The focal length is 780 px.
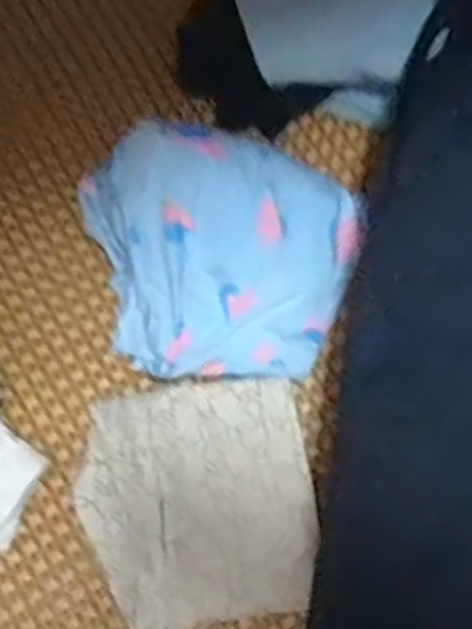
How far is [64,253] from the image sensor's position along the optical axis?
717mm

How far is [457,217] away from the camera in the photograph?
712 mm

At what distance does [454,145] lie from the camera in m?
0.70

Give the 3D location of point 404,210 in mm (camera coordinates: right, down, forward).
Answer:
(152, -93, 716)

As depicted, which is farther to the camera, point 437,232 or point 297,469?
point 437,232

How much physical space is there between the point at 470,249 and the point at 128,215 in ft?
1.00

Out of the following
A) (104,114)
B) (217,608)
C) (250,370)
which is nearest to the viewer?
(217,608)

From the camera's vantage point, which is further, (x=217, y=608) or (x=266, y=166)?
(x=266, y=166)

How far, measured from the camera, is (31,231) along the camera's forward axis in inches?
28.52

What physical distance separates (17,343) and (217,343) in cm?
17.7

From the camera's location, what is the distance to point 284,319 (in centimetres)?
67.0

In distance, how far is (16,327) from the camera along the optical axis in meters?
0.69

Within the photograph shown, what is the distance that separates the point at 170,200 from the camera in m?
0.67

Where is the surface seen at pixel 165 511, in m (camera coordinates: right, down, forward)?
(-0.055, 0.153, 0.599)

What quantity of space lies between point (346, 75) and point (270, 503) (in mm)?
380

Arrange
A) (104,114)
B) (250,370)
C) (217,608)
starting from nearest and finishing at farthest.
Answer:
(217,608), (250,370), (104,114)

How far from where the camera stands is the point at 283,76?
719mm

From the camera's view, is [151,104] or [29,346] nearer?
[29,346]

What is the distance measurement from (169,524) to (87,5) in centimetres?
52.1

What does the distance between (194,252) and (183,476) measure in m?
0.19

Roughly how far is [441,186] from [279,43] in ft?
0.63

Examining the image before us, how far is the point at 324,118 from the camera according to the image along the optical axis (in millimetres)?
760

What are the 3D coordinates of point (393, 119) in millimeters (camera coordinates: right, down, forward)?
(142, -174, 721)
